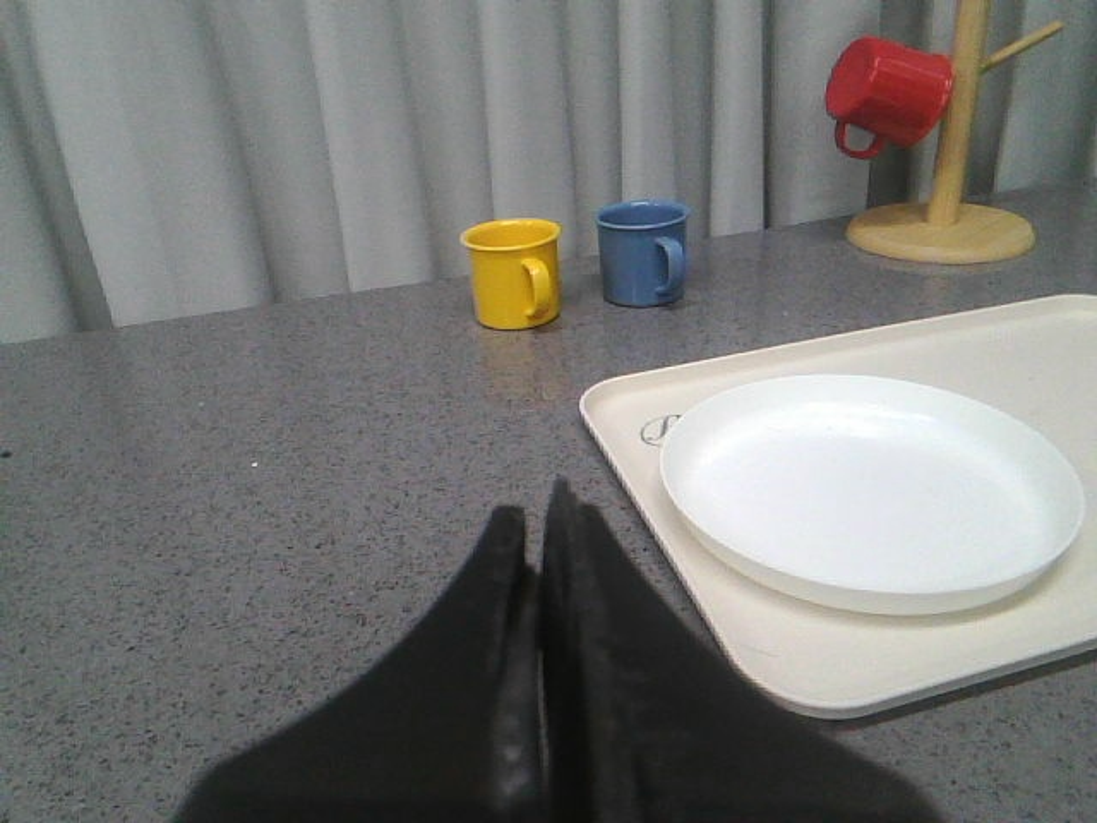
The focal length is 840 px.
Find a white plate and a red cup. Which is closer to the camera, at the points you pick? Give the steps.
White plate: pixel (878, 496), depth ≈ 40.5 cm
Red cup: pixel (888, 90), depth ≈ 65.2 cm
Comparison: 40.5 < 65.2
Answer: white plate
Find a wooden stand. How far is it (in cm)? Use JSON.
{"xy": [943, 230], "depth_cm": 73.4}
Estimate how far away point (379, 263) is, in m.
0.75
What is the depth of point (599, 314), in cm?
66.0
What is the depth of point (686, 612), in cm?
35.4
